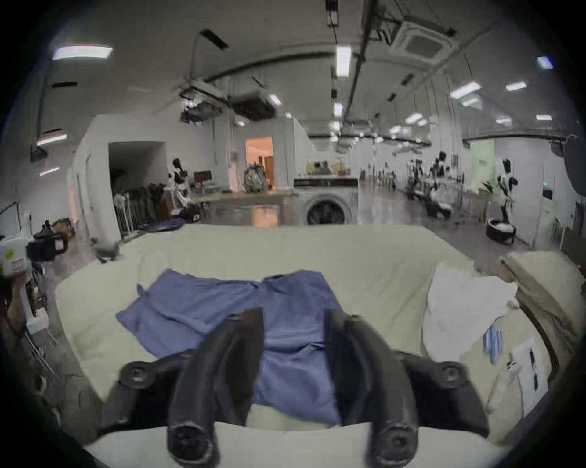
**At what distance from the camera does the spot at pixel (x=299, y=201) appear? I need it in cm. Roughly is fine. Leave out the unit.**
156

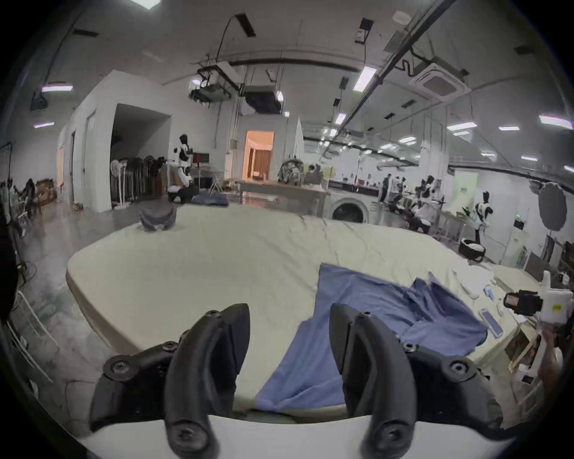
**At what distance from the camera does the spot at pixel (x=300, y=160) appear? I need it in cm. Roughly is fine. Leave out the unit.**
169

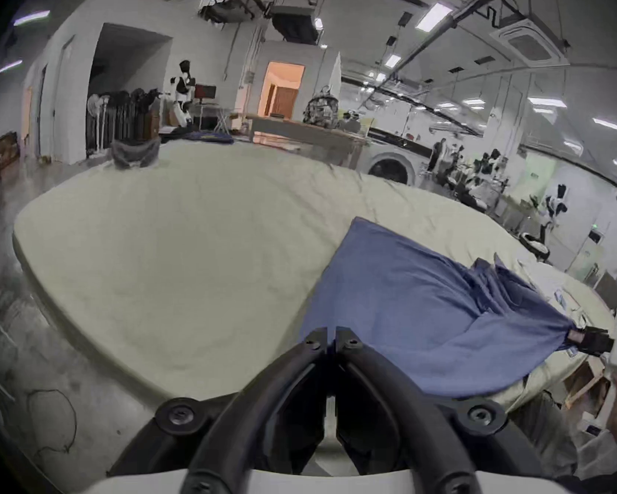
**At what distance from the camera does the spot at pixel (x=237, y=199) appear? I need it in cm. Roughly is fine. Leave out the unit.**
47

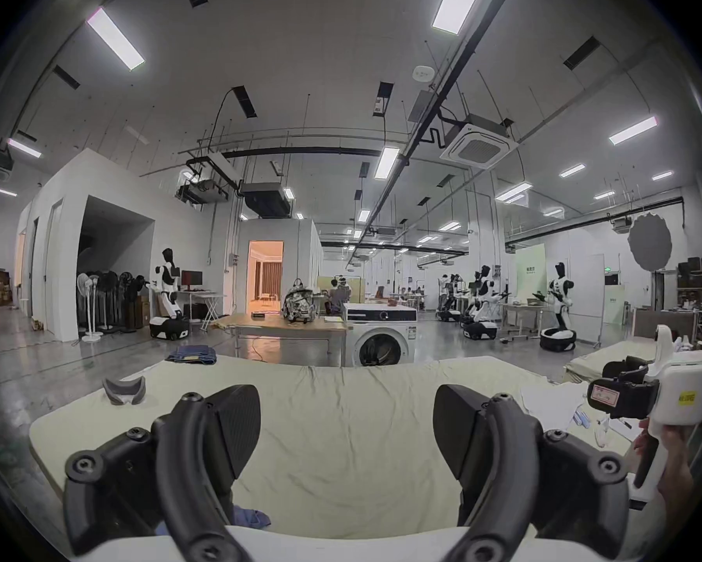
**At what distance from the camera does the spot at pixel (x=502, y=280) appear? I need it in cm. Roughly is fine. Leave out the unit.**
619

